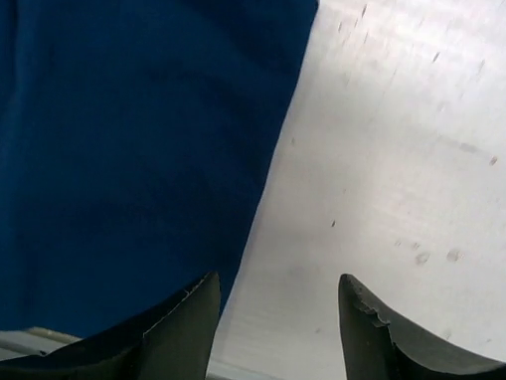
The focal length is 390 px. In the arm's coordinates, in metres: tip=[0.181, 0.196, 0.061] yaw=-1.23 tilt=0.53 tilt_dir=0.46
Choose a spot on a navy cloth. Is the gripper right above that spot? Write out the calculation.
Navy cloth: at (131, 110)
Going straight down, the gripper lands at: (288, 241)
Gap right in the picture ~ -0.069 m
Gap up in the picture ~ 0.062 m
Picture right, in the arm's axes = (cos(yaw), sin(yaw)) = (cos(-1.23), sin(-1.23)) = (0.334, -0.942)
Picture up, in the arm's axes = (-sin(yaw), cos(yaw)) = (0.942, 0.334)
Move = gap right * picture right + gap up * picture up = -0.069 * (0.334, -0.942) + 0.062 * (0.942, 0.334) = (0.035, 0.086) m
New position = tip + move = (0.181, 0.196) + (0.035, 0.086) = (0.216, 0.282) m
Length of the move = sqrt(0.035**2 + 0.086**2) = 0.093 m
Lined up (within 0.02 m)? 0.093 >= 0.02, so no
